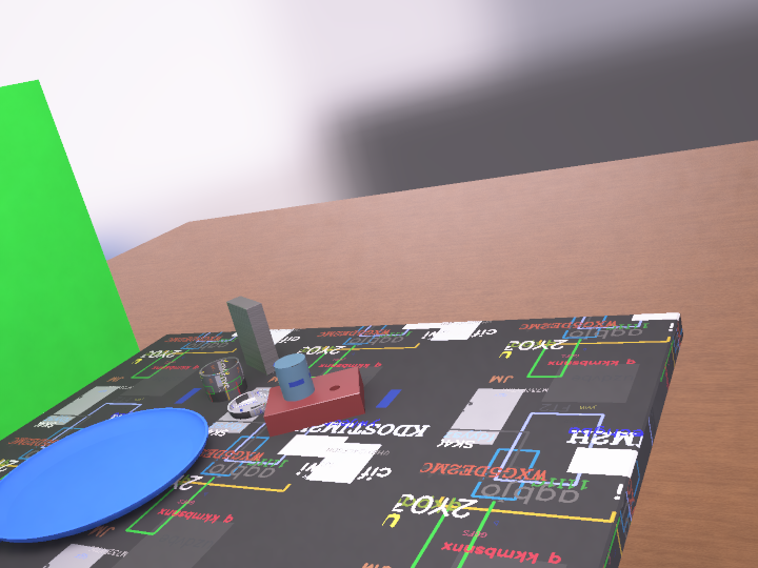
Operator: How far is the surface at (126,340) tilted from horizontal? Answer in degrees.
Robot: 90
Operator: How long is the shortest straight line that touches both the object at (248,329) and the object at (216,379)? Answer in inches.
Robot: 1
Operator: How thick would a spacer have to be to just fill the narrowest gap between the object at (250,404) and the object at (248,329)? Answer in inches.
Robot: 2
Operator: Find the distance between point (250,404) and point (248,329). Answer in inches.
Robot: 4
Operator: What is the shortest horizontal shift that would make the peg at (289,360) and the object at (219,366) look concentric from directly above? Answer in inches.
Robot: 6
